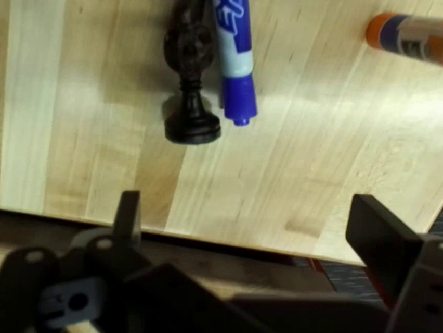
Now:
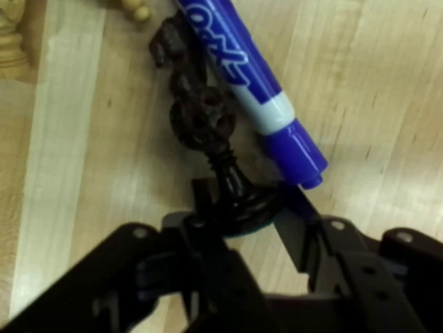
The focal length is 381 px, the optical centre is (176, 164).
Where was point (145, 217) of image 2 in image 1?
[114, 113]
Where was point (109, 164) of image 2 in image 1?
[82, 65]
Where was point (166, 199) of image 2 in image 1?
[131, 98]
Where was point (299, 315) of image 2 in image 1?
on the gripper
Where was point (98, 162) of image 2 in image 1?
[72, 63]
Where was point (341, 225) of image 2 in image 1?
on the gripper
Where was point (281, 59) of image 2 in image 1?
out of view
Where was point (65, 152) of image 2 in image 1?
[42, 54]
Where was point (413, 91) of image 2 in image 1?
[327, 7]
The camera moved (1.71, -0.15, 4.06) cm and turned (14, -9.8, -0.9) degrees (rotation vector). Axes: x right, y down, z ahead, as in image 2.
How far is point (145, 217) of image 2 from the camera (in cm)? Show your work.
In image 1: (114, 113)
Lens distortion: small
Without the rotation = (114, 113) rotated by (-14, 9.8, 0.9) degrees = (180, 206)
Parallax in x = 180 - 145 = 35 px
Pixels from centre = 180 - 176 = 4 px
Depth = (focal length · move right - pixels from centre · move ahead) / parallax = (381 · 1.71 - 4 · 4.06) / 35 = (651.51 - 16.24) / 35 = 635.27 / 35 = 18.2 cm
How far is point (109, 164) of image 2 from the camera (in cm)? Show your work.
In image 1: (82, 65)
Lens distortion: small
Without the rotation = (82, 65) rotated by (-14, 9.8, 0.9) degrees = (152, 161)
Parallax in x = 152 - 109 = 43 px
Pixels from centre = 152 - 176 = -24 px
Depth = (focal length · move right - pixels from centre · move ahead) / parallax = (381 · 1.71 - (-24) · 4.06) / 43 = (651.51 - (-97.44)) / 43 = 748.95 / 43 = 17.4 cm
